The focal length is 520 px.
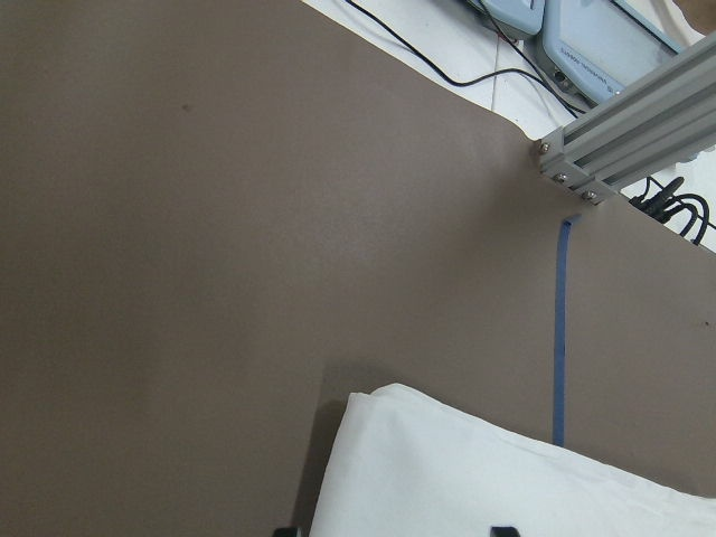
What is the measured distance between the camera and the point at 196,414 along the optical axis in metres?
0.228

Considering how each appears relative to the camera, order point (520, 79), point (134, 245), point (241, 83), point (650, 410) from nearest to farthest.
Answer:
point (134, 245) < point (241, 83) < point (650, 410) < point (520, 79)

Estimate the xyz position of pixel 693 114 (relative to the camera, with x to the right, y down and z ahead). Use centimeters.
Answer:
(20.7, -9.7, 32.0)

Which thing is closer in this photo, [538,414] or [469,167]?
[538,414]

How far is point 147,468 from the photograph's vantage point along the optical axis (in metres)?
0.212

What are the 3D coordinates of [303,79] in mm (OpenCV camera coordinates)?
(-33, -117, 317)

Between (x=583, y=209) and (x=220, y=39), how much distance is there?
0.298m

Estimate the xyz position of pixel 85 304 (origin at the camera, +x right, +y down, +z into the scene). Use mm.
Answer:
(-115, 14, 220)

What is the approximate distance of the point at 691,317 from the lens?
0.453m

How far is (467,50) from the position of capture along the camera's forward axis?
0.584 metres

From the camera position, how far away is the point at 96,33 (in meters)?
0.259

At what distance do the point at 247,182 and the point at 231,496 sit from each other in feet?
0.502

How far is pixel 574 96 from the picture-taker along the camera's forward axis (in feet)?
2.155

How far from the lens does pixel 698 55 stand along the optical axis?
0.984 ft

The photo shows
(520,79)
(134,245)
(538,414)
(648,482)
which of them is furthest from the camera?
(520,79)

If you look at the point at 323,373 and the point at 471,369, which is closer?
the point at 323,373

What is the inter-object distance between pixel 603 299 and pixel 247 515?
0.303 m

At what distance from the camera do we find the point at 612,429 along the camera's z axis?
0.359m

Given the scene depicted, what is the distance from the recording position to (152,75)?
0.878 ft

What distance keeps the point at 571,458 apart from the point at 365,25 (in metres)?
0.426

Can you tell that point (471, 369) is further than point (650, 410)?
No

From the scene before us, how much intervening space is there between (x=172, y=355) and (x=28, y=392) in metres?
0.055

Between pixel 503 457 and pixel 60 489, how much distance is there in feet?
0.742
